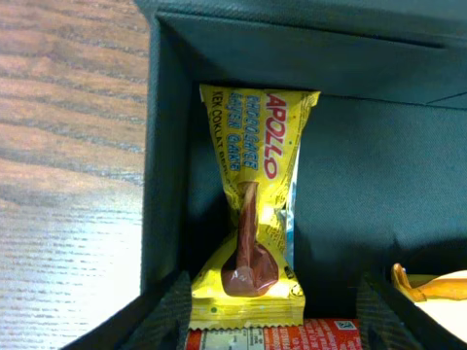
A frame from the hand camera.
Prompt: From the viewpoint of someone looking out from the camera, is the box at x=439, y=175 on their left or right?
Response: Right

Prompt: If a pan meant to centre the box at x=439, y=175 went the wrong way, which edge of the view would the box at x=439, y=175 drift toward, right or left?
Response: Right

